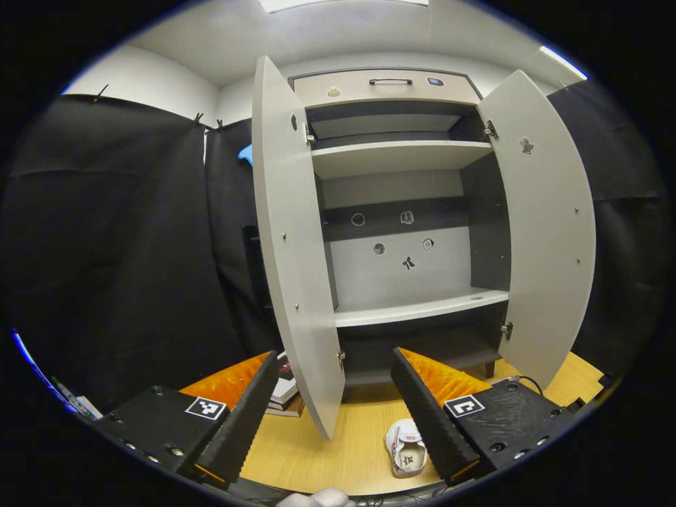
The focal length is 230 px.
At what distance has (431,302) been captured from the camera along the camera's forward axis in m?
0.56

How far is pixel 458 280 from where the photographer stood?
0.70 metres

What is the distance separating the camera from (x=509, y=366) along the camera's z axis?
0.48 meters

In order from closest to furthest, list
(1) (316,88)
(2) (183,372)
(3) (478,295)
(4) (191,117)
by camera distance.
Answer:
1. (1) (316,88)
2. (3) (478,295)
3. (2) (183,372)
4. (4) (191,117)

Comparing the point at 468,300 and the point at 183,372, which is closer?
the point at 468,300

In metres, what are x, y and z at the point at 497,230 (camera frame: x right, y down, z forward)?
(0.428, -0.071, 0.492)

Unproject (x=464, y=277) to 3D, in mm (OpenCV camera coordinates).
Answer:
(441, 93, 694)

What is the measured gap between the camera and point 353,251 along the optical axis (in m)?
0.72

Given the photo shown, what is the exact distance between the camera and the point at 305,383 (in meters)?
0.25

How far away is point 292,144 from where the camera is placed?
31.9cm

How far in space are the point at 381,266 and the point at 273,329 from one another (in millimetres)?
641

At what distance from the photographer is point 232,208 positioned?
0.95 m

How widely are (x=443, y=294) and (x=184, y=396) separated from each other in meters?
0.72

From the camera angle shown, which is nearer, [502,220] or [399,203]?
[502,220]

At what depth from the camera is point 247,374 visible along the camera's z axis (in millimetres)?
108

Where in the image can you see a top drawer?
(387,86)

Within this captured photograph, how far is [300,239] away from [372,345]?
49.8cm

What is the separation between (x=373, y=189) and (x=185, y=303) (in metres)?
0.87

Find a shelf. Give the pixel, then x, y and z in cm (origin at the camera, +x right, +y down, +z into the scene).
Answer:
[419, 309], at (19.1, 15.0, 49.0)
